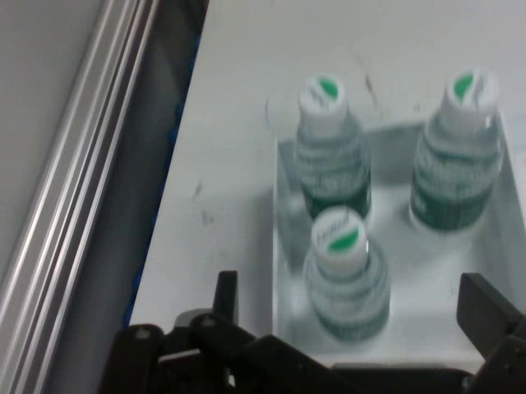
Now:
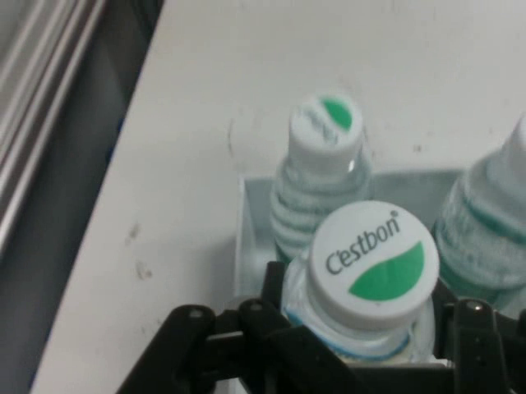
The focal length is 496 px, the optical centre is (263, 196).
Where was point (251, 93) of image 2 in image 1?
[281, 73]
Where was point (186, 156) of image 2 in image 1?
[232, 129]
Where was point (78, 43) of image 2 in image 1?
[140, 42]
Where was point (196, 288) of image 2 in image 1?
[247, 228]
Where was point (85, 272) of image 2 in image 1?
[165, 222]
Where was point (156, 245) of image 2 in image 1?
[215, 199]
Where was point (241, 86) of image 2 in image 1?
[272, 68]
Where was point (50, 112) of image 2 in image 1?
[124, 101]
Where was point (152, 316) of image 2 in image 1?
[217, 249]
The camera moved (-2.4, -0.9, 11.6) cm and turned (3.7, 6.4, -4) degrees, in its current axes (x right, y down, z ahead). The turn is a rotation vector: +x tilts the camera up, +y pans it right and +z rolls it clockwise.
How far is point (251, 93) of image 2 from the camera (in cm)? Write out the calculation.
Match in image 1: (281, 73)
Lens distortion: small
With the camera's turn undone = (281, 73) rotated by (-3.7, -6.4, 4) degrees = (233, 106)
Disparity in x = 233 - 251 = -18 px
Pixels from centre = 233 - 263 = -30 px
Depth = (focal length × move right - pixels from centre × move ahead) / disparity = (496 × (-2.4) - (-30) × 11.6) / (-18) = (-1190.4 - (-348)) / (-18) = -842.4 / (-18) = 46.8 cm
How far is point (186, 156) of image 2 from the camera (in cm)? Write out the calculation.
Match in image 1: (232, 129)
Lens distortion: small
With the camera's turn undone = (232, 129) rotated by (-3.7, -6.4, 4) degrees = (180, 157)
Disparity in x = 180 - 186 = -6 px, too small to triangulate
Depth by eye ≈ 43.9 cm
